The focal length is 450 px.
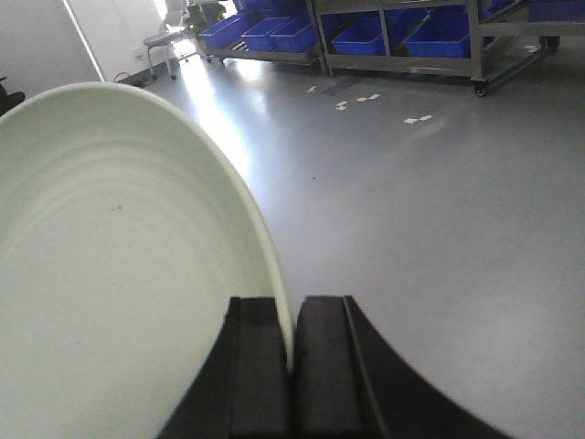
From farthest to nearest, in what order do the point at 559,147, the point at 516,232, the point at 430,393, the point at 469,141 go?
the point at 469,141
the point at 559,147
the point at 516,232
the point at 430,393

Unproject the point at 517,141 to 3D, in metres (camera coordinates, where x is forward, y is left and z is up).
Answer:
(2.055, -1.018, 0.283)

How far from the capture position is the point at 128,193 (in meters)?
0.254

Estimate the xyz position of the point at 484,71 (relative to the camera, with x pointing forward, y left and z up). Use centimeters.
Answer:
(251.9, -106.7, 72.9)

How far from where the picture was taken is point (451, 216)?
1739 mm

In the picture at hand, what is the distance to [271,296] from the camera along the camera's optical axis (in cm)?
12.7

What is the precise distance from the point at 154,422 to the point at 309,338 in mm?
133

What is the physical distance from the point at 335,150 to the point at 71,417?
92.17 inches

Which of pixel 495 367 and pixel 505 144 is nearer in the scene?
pixel 495 367

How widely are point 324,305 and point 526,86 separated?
2790mm

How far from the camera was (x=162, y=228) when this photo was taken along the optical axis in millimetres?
249

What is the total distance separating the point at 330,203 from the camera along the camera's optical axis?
2060 millimetres

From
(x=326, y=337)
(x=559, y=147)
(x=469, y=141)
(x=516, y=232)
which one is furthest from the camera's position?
(x=469, y=141)

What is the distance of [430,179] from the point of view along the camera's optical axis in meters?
1.991

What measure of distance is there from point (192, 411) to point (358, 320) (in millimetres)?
45

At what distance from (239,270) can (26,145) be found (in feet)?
0.389

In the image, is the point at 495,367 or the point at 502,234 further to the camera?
the point at 502,234

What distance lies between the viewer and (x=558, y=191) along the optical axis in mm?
1685

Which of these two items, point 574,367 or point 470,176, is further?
point 470,176

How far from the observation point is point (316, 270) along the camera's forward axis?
67.06 inches

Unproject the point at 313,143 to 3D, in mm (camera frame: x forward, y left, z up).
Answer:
(2666, -136, 359)

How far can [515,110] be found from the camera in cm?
230.6

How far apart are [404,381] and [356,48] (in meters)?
3.375
